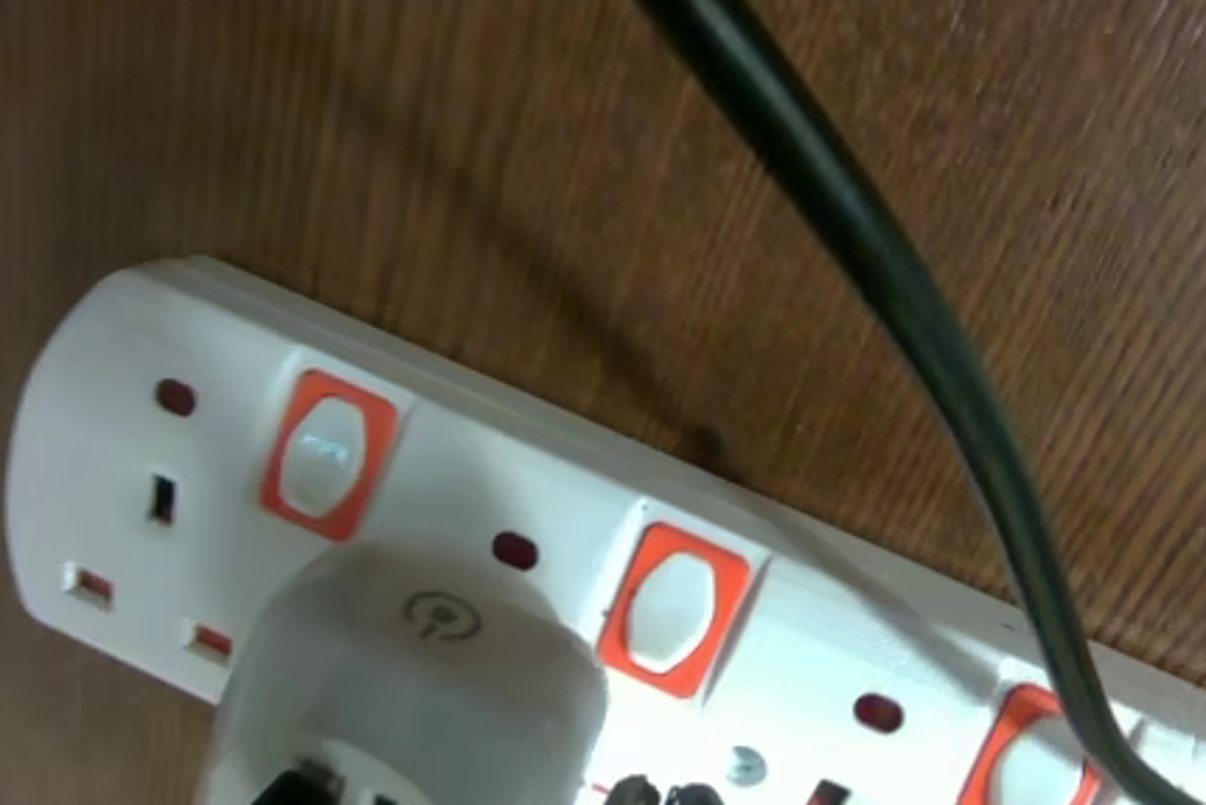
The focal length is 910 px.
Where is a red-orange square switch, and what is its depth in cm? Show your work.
Location: (335, 436)
Endpoints: (301, 525), (353, 386)
Span in the image = √((353 - 301)² + (525 - 386)²) = 148 px
Actual span ≈ 2.2 cm
Distance = focal length · actual span / span in the image = 910 · 2.2 / 148 = 13.5 cm
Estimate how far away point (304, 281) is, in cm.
14.7
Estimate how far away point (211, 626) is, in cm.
14.3
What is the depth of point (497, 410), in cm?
13.2
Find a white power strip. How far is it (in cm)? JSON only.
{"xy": [839, 694], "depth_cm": 12.4}
